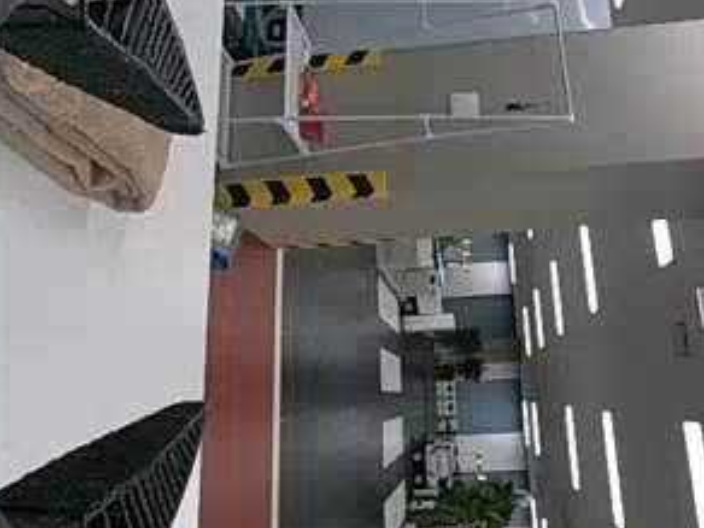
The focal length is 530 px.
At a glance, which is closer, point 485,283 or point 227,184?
point 227,184

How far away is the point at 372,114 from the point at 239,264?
1.050m

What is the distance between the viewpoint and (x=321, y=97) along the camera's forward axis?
2.466 metres

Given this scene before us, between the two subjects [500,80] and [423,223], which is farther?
[423,223]

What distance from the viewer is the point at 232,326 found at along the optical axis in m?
2.693

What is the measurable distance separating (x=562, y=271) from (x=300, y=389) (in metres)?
5.689

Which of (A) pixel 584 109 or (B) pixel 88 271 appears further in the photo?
(A) pixel 584 109

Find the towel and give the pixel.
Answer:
[73, 131]

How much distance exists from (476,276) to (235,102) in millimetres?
12556

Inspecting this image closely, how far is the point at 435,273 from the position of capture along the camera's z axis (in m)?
9.250

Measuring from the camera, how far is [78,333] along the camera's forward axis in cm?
43.1

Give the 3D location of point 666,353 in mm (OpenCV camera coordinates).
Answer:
(2546, 725, 3957)

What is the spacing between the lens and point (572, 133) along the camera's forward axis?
2131 millimetres

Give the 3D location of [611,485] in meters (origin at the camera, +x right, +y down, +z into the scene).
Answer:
(2.970, 2.551, 5.664)

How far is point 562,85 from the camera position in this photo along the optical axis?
221.3cm

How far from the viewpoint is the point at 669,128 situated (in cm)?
204.1

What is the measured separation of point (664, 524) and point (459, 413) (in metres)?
10.045

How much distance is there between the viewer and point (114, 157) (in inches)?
16.40
